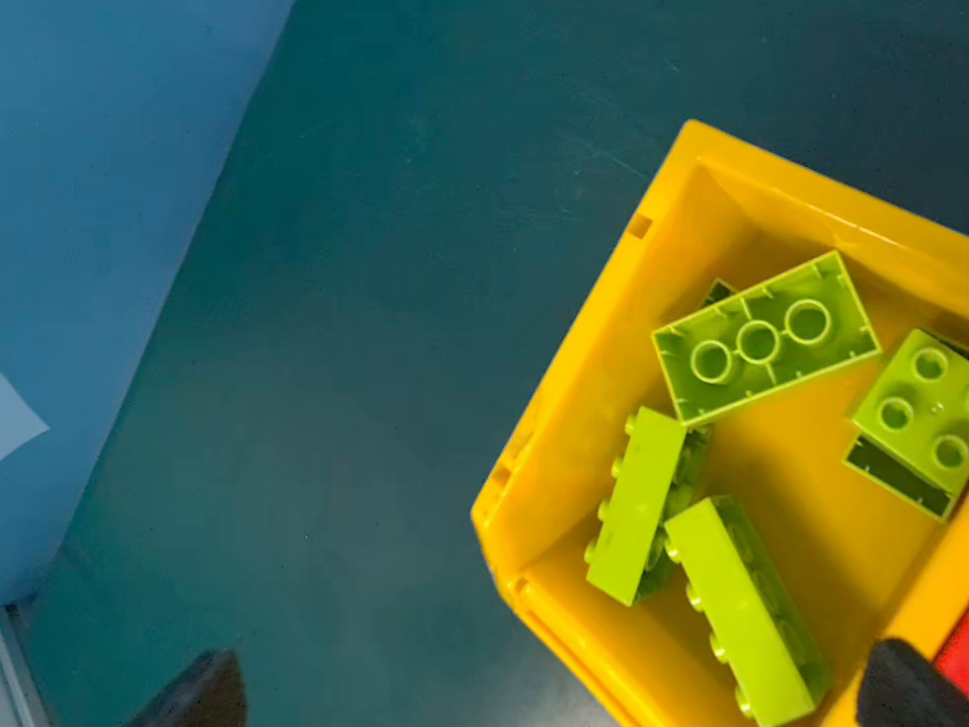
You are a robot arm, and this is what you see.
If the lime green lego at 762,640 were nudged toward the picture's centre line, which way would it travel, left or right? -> left
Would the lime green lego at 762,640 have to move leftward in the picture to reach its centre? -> yes
